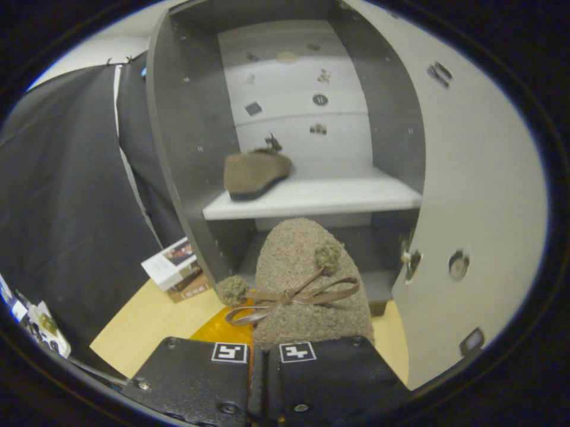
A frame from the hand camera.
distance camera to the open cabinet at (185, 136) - 0.24 meters
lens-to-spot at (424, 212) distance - 0.22 meters
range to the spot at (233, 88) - 0.40 meters
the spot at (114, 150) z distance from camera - 0.62 meters
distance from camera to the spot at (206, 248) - 0.29 meters
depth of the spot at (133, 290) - 0.72 meters
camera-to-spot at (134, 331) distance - 0.31 meters
